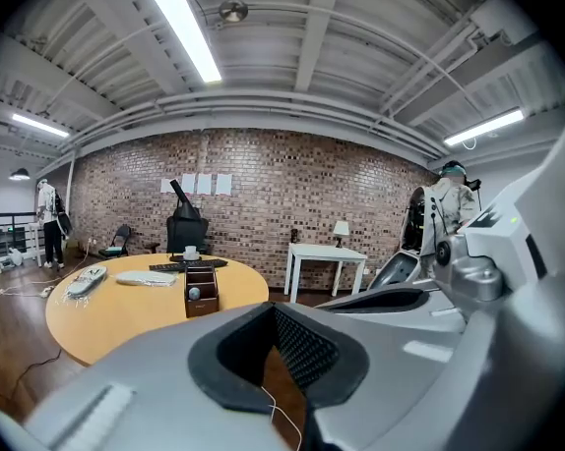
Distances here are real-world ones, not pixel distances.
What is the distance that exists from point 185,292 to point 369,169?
2.711 m

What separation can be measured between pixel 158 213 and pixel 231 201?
1.227 m

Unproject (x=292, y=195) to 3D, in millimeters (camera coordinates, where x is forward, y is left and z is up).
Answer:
(2058, -146, 428)

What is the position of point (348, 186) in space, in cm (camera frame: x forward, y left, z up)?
(213.3, -100.4, 59.7)

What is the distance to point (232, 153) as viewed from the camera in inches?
77.22

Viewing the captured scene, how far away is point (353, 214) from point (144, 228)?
3357 mm

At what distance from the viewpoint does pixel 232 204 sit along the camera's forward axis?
6.536ft

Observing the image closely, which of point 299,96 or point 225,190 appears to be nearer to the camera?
point 299,96

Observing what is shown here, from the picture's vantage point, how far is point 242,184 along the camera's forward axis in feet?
6.536

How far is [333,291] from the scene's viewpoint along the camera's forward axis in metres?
2.105

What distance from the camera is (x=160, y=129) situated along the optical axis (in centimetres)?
178.9

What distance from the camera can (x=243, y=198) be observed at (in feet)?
6.567

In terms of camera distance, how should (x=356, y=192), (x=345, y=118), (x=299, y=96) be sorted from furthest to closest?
(x=356, y=192) > (x=345, y=118) > (x=299, y=96)

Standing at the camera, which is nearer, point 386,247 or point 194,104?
point 194,104

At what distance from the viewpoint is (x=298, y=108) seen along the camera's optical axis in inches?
65.40

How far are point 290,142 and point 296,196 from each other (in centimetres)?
80.2

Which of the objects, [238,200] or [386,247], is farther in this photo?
[386,247]

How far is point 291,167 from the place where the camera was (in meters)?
2.044

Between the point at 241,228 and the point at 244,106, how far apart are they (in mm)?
1708

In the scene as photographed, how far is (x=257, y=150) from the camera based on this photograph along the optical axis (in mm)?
1993

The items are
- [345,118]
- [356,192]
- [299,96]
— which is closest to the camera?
[299,96]

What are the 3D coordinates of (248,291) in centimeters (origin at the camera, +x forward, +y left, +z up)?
(58.8, 14.3, -28.2)

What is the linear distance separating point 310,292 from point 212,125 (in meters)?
2.977
